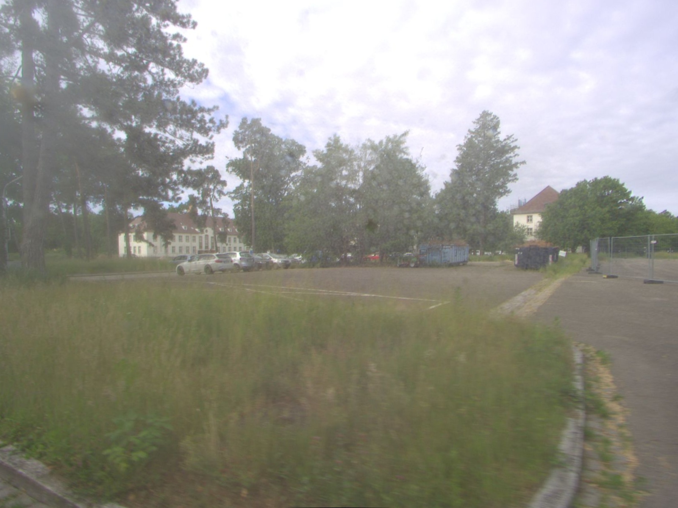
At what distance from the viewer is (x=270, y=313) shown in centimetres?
581

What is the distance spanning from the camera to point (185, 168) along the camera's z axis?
719 inches

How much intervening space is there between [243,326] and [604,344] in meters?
5.76

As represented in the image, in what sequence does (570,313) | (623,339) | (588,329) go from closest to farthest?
(623,339) < (588,329) < (570,313)

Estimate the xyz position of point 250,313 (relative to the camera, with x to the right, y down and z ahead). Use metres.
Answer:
(-1.16, 0.74, 5.41)

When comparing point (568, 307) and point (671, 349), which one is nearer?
point (671, 349)

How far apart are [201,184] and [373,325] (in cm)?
1910

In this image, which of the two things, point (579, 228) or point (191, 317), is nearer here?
point (191, 317)

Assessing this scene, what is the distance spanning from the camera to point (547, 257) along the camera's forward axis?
93.1 feet

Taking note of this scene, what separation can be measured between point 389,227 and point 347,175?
5051mm

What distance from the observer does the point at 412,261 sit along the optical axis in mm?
31114

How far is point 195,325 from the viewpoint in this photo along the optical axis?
530 cm

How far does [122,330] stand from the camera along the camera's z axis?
4.66 m

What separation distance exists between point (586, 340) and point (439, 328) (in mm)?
3096

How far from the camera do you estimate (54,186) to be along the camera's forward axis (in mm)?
16884

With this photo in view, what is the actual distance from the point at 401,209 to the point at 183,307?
2532cm

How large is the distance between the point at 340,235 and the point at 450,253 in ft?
29.4

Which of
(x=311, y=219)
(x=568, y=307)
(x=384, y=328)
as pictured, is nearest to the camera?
(x=384, y=328)

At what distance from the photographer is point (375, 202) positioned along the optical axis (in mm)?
33390

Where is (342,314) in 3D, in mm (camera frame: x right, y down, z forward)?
(42, 741, 5285)

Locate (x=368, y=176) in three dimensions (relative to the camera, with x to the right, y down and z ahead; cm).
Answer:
(217, -559, 3142)

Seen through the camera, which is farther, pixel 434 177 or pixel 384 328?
pixel 434 177

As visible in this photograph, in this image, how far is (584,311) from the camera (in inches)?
402
